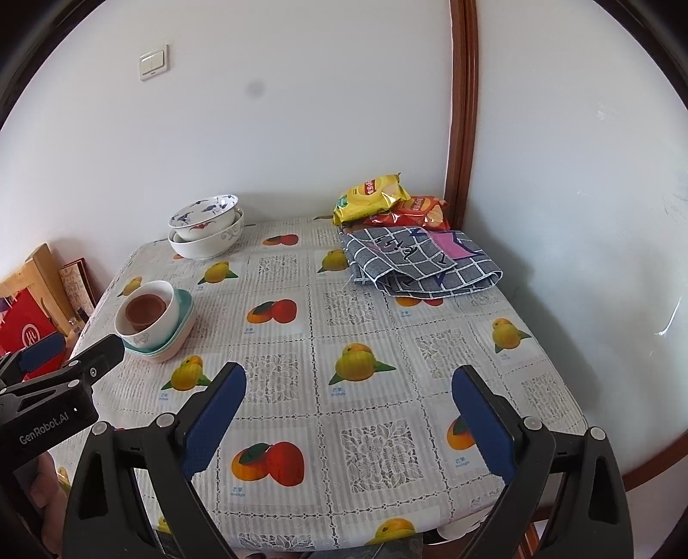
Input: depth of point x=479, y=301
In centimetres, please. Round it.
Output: 43 cm
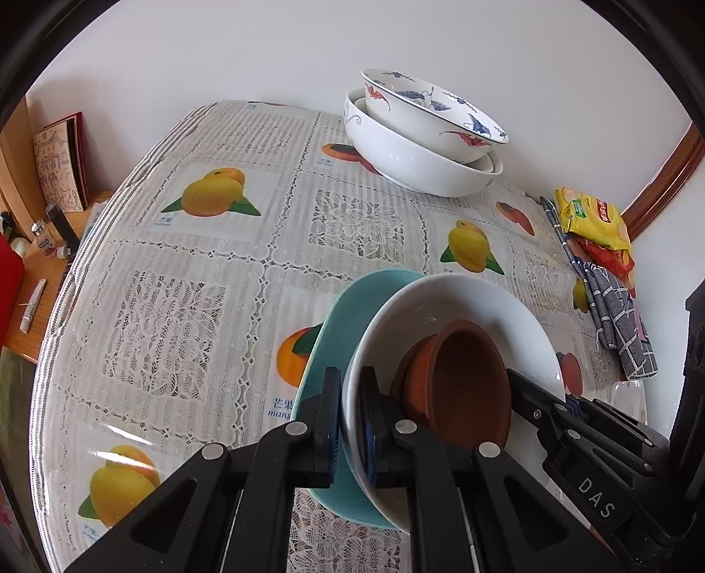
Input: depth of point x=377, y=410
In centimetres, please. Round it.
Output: 8 cm
